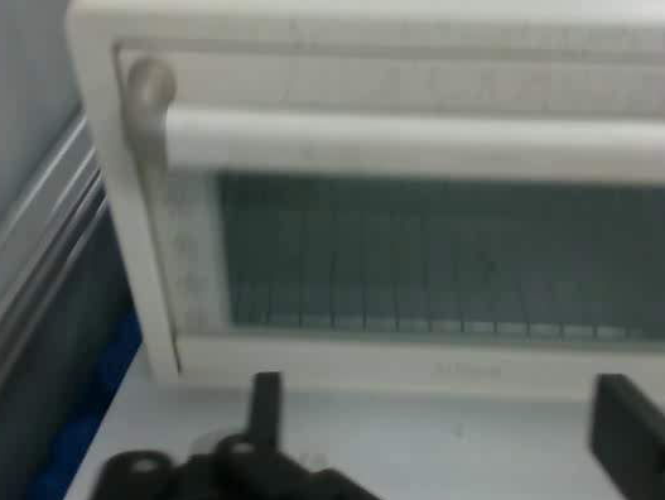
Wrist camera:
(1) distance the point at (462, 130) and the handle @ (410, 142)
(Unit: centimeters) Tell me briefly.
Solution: Roughly 2.4 cm.
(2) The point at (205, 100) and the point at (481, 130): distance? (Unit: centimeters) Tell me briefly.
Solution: Looks like 12.2 cm.
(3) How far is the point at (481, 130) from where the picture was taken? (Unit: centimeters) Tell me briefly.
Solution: The camera is 33.2 cm from the point at (481, 130).
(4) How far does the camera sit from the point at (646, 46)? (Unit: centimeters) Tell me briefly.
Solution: Looks like 32.9 cm.
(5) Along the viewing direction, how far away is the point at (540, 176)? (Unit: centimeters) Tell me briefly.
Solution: Approximately 34.2 cm.
